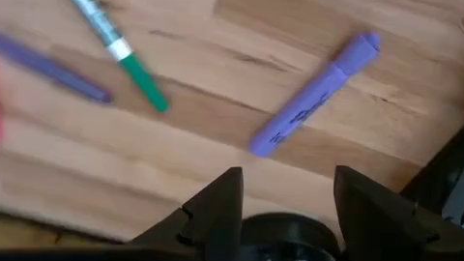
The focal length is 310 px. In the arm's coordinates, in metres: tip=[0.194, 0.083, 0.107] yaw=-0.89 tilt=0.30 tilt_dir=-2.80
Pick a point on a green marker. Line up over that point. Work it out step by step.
Green marker: at (101, 22)
Going straight down, the gripper lands at: (297, 42)
Offset right in the picture: about -0.124 m
Offset up in the picture: about 0.013 m
Picture right, in the arm's axes = (cos(yaw), sin(yaw)) = (cos(-0.89), sin(-0.89)) = (0.629, -0.777)
Picture up, in the arm's axes = (-sin(yaw), cos(yaw)) = (0.777, 0.629)
Move = offset right * picture right + offset up * picture up = -0.124 * (0.629, -0.777) + 0.013 * (0.777, 0.629) = (-0.068, 0.105) m
Goal = tip + move = (0.194, 0.083) + (-0.068, 0.105) = (0.126, 0.188) m
Length of the move = sqrt((-0.068)^2 + 0.105^2) = 0.125 m
Already lined up (within 0.02 m)? 0.125 >= 0.02, so no
